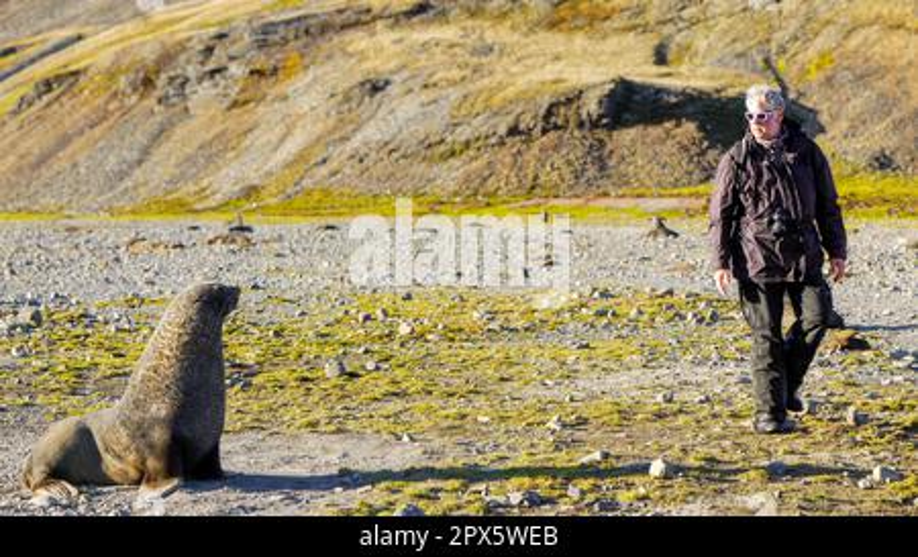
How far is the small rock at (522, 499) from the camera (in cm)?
980.5
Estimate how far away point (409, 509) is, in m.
9.477
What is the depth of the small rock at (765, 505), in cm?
920.3
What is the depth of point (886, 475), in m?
10.035
